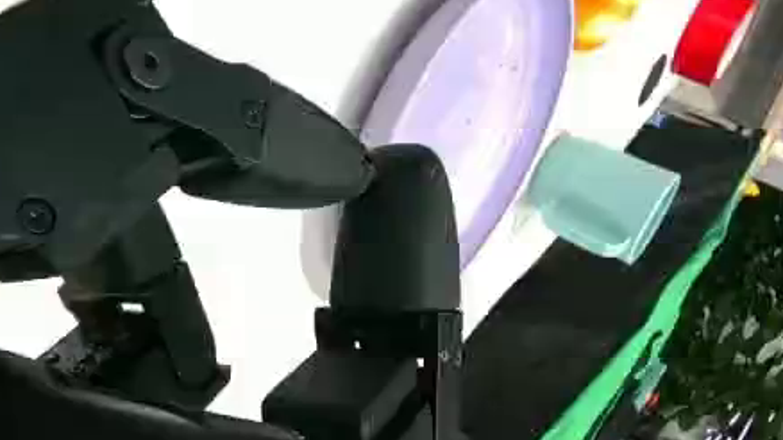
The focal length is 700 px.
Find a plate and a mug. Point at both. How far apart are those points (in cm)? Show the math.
Plate: pixel (476, 76), depth ≈ 36.3 cm
Mug: pixel (601, 194), depth ≈ 52.5 cm
Gap in the image plane ≈ 12.6 cm
Depth gap = 52.5 - 36.3 = 16.2 cm
Distance = √(gap in the image plane² + depth gap²) = √(12.6² + 16.2²) = 20.5 cm
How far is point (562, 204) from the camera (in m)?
0.537
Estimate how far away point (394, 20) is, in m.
0.282
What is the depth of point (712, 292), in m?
4.196
